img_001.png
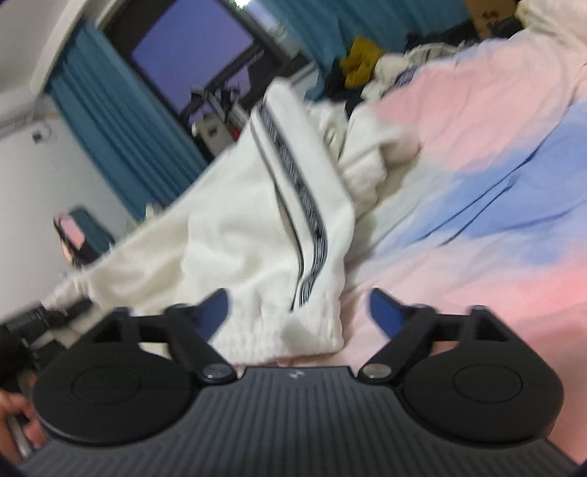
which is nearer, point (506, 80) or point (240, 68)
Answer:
point (506, 80)
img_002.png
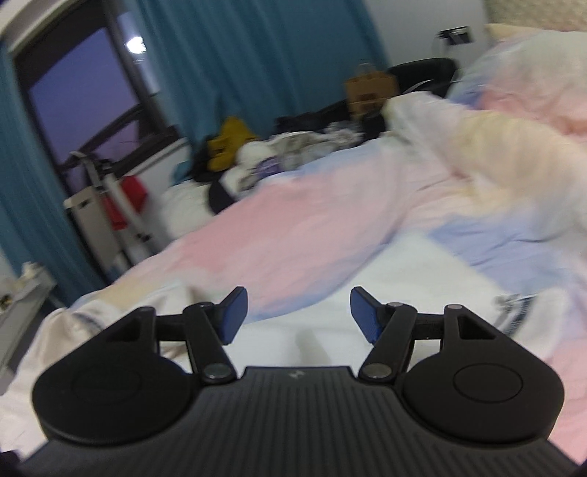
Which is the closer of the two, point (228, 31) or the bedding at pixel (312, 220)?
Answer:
bedding at pixel (312, 220)
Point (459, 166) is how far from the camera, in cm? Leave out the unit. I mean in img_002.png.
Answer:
41.6
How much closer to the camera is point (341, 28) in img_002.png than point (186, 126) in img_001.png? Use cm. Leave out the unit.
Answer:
52.9
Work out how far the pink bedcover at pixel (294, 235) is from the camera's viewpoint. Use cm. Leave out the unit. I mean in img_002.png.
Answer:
45.3
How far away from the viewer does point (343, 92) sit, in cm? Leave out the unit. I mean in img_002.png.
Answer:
159.8
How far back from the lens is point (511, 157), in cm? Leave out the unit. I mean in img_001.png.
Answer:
21.3
